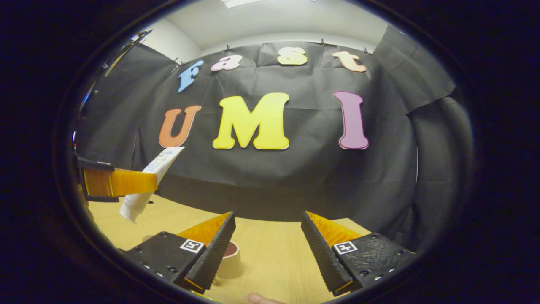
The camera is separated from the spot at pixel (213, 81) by 69 cm.
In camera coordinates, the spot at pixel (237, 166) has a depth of 56 cm.
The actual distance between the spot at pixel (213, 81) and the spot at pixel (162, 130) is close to 49 cm.
